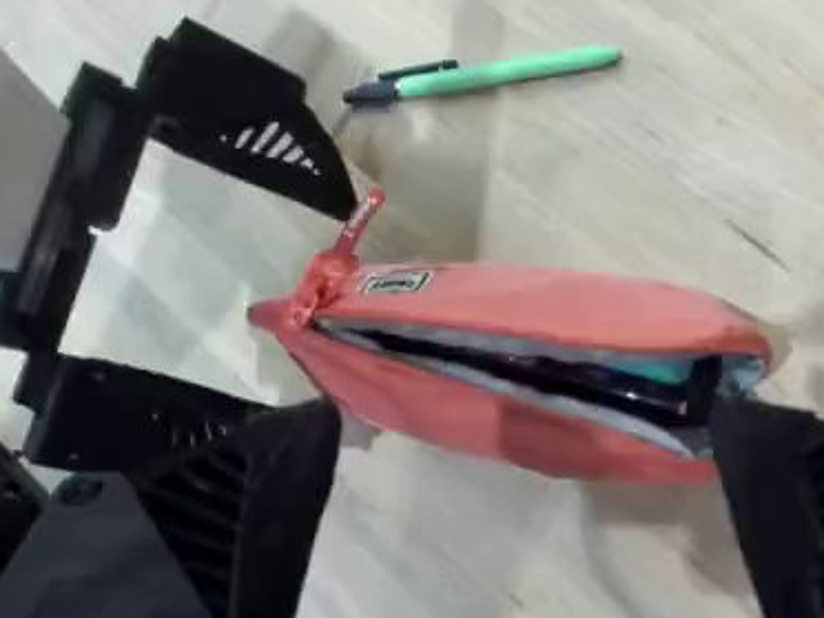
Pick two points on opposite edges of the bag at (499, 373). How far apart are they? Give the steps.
True size ≈ 8.5 cm
Opposite edges: (475, 452), (533, 268)
Size in the image = √((533 − 475)² + (452 − 268)²) = 193 px
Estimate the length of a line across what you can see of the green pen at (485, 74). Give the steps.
True size ≈ 14.6 cm
Opposite edges: (343, 94), (622, 56)
Size in the image = √((622 − 343)² + (94 − 56)²) = 282 px
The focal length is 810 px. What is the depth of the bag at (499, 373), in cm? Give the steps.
Distance = focal length × true size ÷ size in the image = 810 × 8.5 ÷ 193 = 35.7 cm
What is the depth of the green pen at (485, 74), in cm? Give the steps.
Distance = focal length × true size ÷ size in the image = 810 × 14.6 ÷ 282 = 41.9 cm
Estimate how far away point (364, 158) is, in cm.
42.9
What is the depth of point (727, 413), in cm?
17.4
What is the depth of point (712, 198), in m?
0.372
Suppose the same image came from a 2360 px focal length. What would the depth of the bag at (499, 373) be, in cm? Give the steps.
Distance = focal length × true size ÷ size in the image = 2360 × 8.5 ÷ 193 = 103.9 cm
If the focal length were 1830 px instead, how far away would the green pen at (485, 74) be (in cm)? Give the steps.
Distance = focal length × true size ÷ size in the image = 1830 × 14.6 ÷ 282 = 94.7 cm
